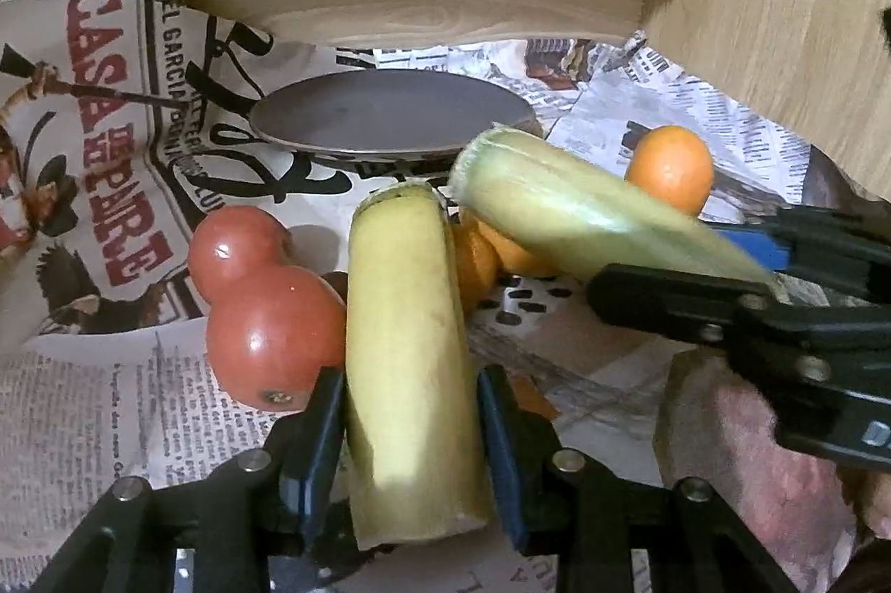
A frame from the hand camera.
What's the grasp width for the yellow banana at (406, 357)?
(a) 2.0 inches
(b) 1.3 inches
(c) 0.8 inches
b
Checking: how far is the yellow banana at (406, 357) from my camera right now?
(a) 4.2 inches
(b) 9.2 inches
a
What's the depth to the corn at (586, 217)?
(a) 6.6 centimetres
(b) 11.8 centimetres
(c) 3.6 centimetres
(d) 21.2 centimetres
b
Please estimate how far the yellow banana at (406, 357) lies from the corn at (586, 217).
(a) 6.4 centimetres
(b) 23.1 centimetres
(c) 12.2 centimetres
a
